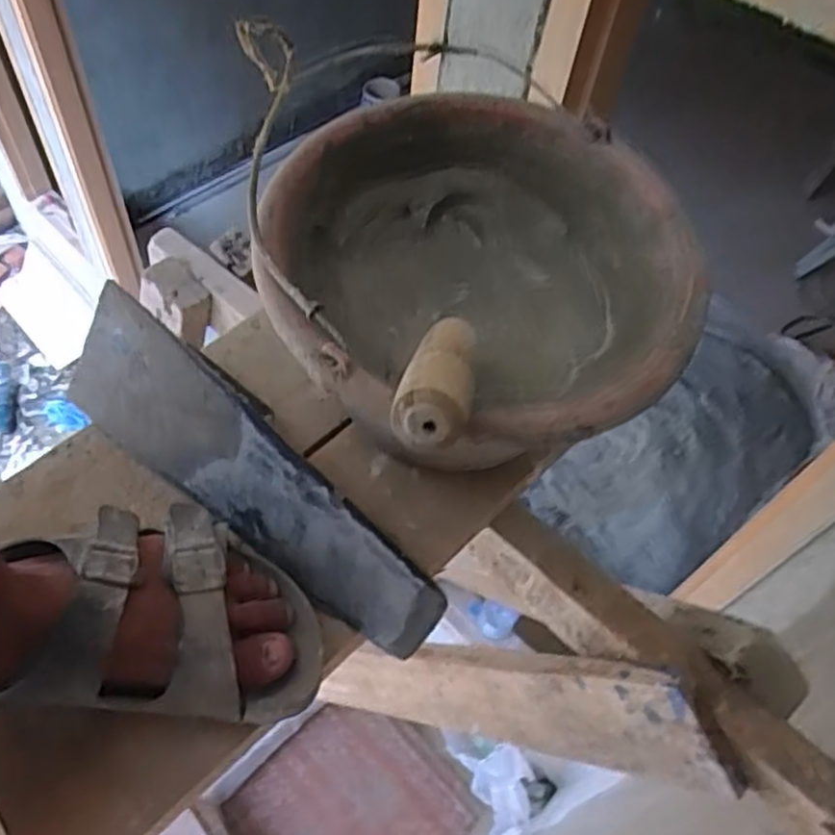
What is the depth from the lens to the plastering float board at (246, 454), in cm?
48.2
